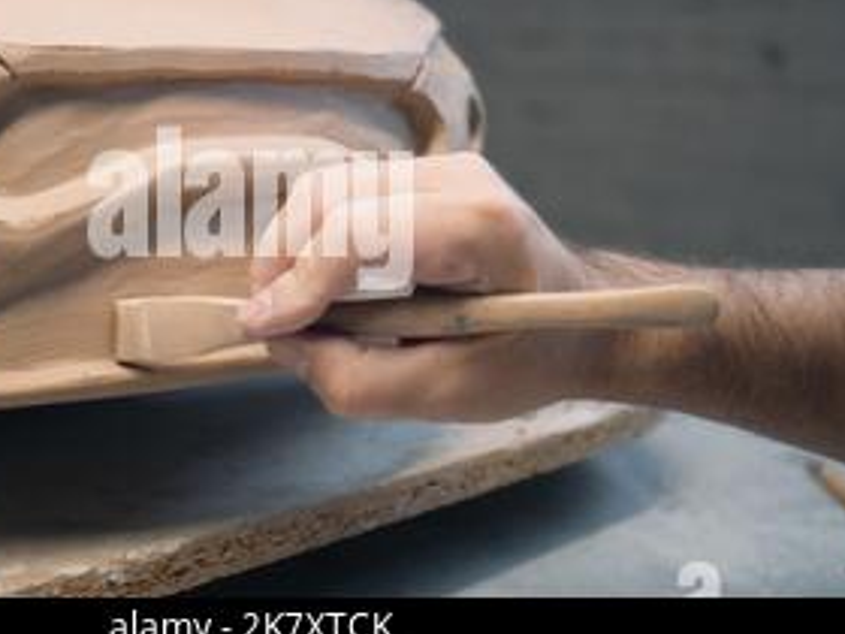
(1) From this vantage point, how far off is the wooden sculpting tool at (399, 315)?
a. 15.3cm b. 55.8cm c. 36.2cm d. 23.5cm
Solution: b.
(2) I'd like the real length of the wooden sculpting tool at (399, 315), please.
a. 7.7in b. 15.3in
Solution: a.
